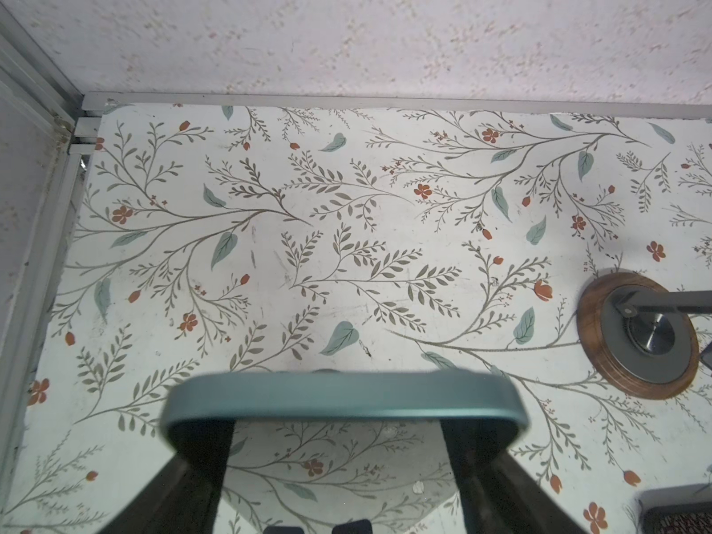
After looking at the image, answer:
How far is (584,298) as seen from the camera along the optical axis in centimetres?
25.4

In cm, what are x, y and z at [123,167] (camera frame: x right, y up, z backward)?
(-20.5, 8.2, -25.4)

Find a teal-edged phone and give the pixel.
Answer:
[343, 392]

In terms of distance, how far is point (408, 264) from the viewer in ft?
0.83

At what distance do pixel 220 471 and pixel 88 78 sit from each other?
381 millimetres

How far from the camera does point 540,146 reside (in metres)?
0.30

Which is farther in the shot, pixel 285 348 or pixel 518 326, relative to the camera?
pixel 518 326

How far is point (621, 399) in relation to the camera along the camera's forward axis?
0.782ft

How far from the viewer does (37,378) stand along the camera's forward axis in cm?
20.4

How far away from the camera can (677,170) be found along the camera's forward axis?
0.30m

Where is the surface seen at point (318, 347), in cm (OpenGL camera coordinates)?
(-3.0, -5.8, -22.8)

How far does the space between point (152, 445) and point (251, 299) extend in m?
0.11

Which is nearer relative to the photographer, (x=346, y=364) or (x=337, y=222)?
(x=346, y=364)

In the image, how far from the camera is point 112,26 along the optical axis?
9.47 inches

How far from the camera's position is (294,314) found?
0.764 feet

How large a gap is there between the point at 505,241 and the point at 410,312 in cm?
10.6

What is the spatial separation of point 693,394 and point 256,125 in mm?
419
